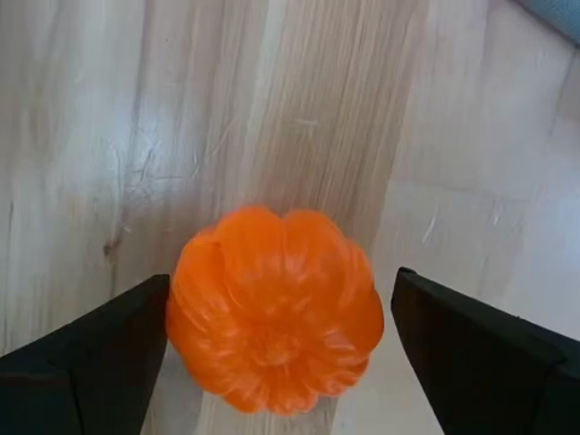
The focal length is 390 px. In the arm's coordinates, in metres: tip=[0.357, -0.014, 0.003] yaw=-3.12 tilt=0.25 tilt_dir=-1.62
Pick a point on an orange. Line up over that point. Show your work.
Orange: pixel (273, 307)
Spot straight below the gripper: (279, 289)
Offset right in the picture ≈ -0.004 m
Offset up in the picture ≈ 0.004 m
Picture right, in the arm's axes = (cos(yaw), sin(yaw)) = (cos(-3.12), sin(-3.12)) = (-1.000, -0.022)
Picture up, in the arm's axes = (-sin(yaw), cos(yaw)) = (0.022, -1.000)
Move = offset right * picture right + offset up * picture up = -0.004 * (-1.000, -0.022) + 0.004 * (0.022, -1.000) = (0.004, -0.004) m
New position = tip + move = (0.357, -0.014) + (0.004, -0.004) = (0.361, -0.018) m
Length of the move = sqrt(0.004^2 + (-0.004)^2) = 0.006 m
Lined up before the move (within 0.02 m)? 0.006 < 0.02, so yes
